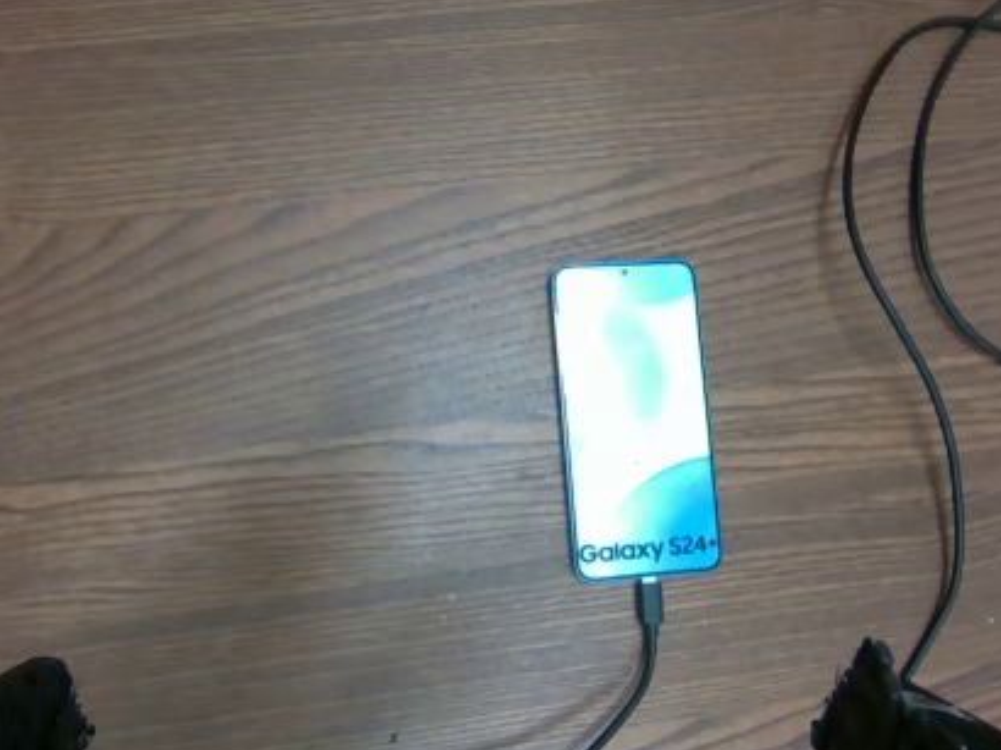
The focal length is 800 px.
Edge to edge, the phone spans 7.3 cm.
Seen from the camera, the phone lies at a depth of 40.2 cm.
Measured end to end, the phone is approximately 15.7 cm.
